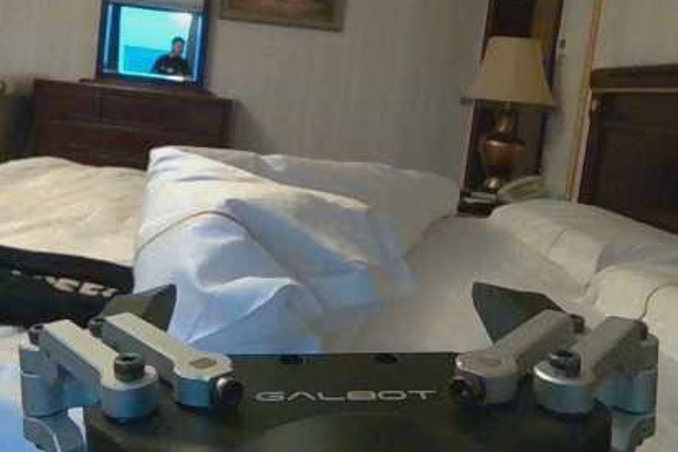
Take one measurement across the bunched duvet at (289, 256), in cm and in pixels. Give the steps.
Real span ≈ 42.6 cm
Endpoints: (136, 243), (411, 268)
Span in the image = √((411 − 136)² + (268 − 243)²) = 276 px
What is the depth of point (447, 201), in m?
2.078
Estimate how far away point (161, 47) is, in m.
4.198
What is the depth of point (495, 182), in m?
3.006
